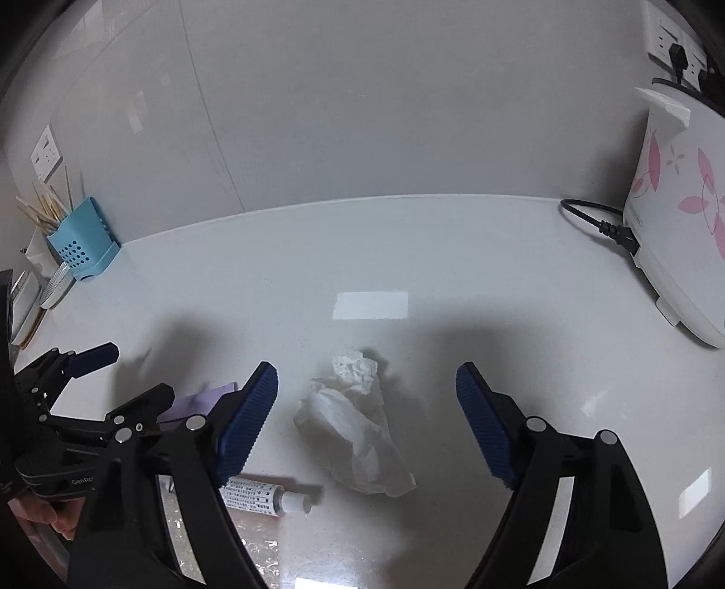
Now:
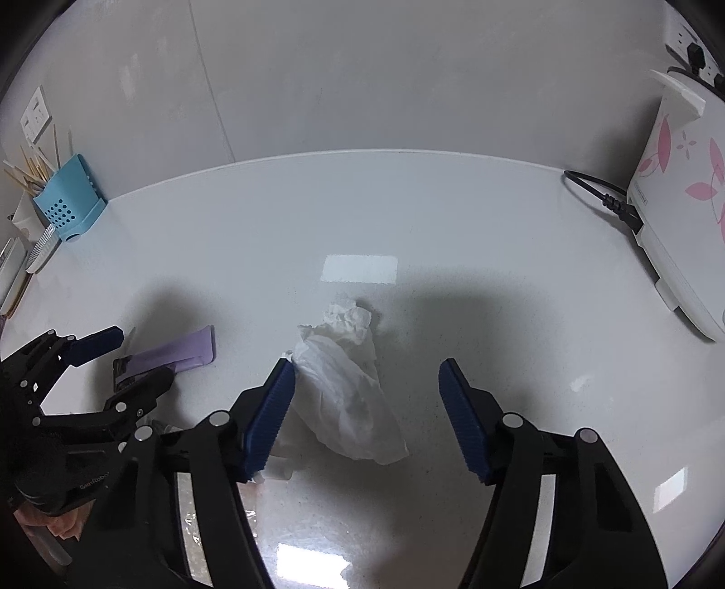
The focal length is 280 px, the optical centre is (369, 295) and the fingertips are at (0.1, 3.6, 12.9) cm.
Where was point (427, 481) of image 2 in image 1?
[435, 512]
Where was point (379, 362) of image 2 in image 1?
[386, 406]
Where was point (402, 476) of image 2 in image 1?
[412, 509]
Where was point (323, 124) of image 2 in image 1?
[328, 172]
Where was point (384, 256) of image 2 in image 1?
[393, 292]
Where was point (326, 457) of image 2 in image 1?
[341, 493]
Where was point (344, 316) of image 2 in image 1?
[352, 367]
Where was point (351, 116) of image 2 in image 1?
[354, 164]
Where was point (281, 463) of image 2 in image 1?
[300, 499]
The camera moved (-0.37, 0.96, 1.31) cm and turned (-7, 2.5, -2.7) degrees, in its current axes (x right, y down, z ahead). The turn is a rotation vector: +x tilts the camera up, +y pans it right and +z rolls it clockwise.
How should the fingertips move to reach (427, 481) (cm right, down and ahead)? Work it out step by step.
Match in image 1: (435, 512)
Lens distortion: too large to triangulate
Estimated depth ~ 11.1 cm
Right of the camera ~ 2.8 cm
Down from the camera ~ 9.0 cm
From the fingertips = (right, down, depth) - fingertips = (2.8, 9.0, 11.1) - (0.1, 3.6, 12.9) = (2.7, 5.4, -1.8) cm
Between the fingers? no
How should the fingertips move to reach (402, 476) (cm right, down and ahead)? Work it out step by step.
Match in image 1: (412, 509)
Lens distortion: too large to triangulate
Estimated depth ~ 11.4 cm
Right of the camera ~ 1.6 cm
Down from the camera ~ 8.8 cm
From the fingertips = (right, down, depth) - fingertips = (1.6, 8.8, 11.4) - (0.1, 3.6, 12.9) = (1.5, 5.2, -1.5) cm
Between the fingers? no
